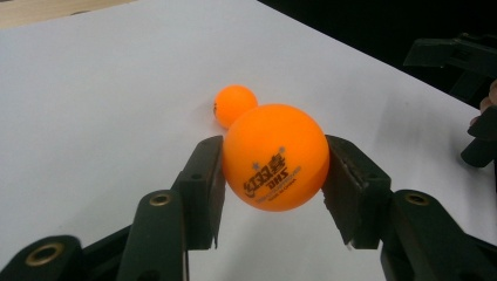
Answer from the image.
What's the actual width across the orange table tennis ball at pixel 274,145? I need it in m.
Around 0.033 metres across.
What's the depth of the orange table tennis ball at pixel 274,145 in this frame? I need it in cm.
Approximately 6.9 centimetres.
